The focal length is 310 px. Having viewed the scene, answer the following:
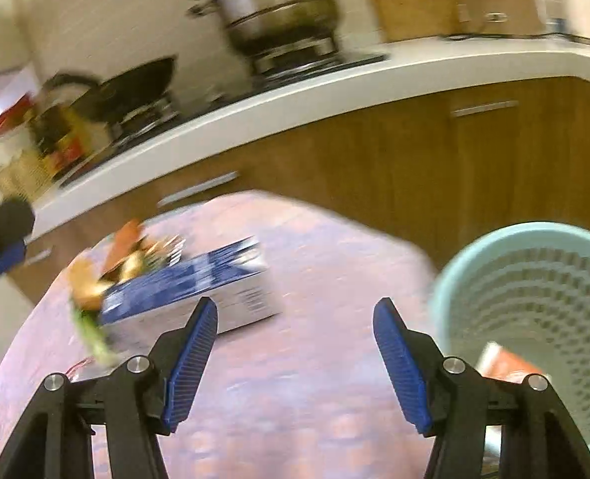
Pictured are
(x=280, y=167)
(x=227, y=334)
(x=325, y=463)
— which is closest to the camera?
(x=325, y=463)

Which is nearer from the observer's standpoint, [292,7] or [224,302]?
[224,302]

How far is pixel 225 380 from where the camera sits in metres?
0.203

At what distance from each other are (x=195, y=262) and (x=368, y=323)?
0.434ft

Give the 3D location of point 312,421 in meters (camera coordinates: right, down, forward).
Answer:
(0.011, 0.111, 0.163)

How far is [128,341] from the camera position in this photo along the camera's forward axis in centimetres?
21.4

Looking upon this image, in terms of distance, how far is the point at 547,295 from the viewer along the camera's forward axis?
298 millimetres

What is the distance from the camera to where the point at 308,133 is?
1.425 feet

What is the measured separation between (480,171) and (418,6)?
0.641m

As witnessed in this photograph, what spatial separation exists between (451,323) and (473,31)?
0.752m

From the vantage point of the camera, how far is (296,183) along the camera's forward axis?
483 mm

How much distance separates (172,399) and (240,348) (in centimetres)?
16.2

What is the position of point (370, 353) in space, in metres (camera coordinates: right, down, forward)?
(0.049, 0.075, 0.187)

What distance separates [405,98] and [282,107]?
18.4cm

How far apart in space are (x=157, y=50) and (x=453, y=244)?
1.015 m

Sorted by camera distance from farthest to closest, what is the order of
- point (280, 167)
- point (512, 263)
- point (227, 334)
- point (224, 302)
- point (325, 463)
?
point (280, 167)
point (512, 263)
point (227, 334)
point (224, 302)
point (325, 463)

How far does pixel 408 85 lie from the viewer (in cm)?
38.4

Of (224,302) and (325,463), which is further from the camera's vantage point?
(224,302)

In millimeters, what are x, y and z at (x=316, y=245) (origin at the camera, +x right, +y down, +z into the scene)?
(20, 6, 285)

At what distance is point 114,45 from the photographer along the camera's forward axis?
29.42 inches

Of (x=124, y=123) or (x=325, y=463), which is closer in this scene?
(x=325, y=463)

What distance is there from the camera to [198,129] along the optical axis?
41.3cm

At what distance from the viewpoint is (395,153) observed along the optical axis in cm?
45.9
